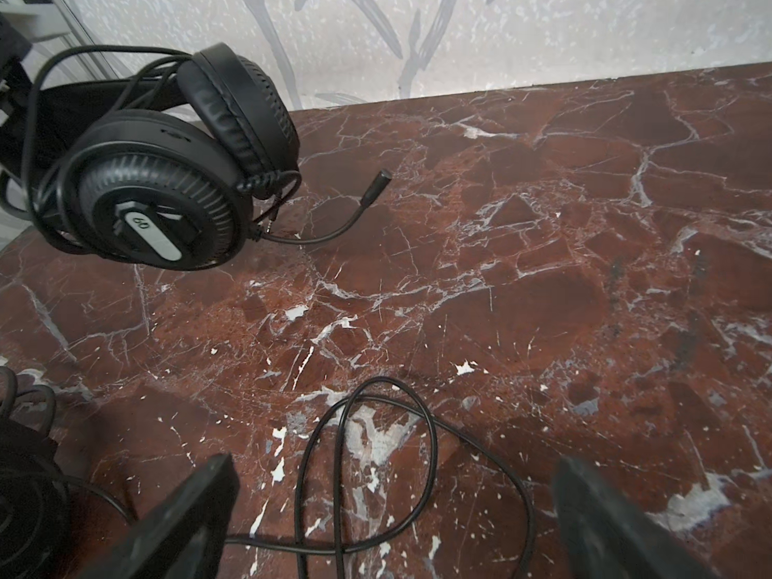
### how far do I still have to push forward to be even with the marble @ (618, 266)
Roughly is fine.
0.18 m

### The marble @ (618, 266): left or right of the hand?
Right

